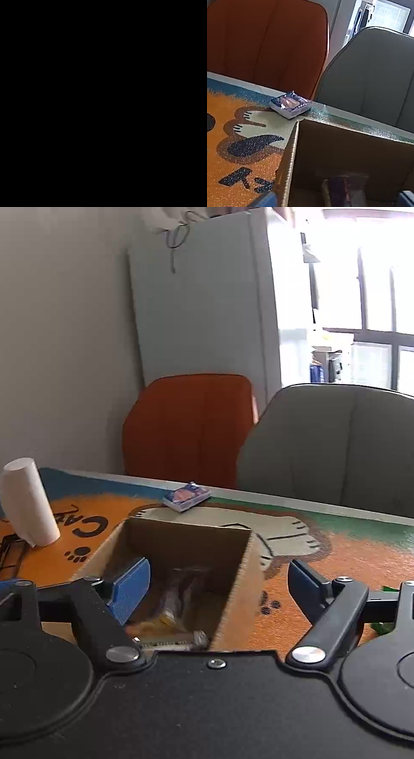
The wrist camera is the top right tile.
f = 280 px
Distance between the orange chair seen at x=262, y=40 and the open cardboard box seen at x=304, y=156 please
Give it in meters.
0.651 meters.
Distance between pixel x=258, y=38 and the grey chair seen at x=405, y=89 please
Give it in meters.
0.490 meters.
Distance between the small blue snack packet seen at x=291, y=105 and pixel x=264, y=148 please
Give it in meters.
0.124 meters.
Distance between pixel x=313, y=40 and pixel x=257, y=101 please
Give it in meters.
0.397 meters.
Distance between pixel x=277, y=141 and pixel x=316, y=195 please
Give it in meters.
0.123 meters.
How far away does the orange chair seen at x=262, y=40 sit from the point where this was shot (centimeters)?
89.4 centimeters.
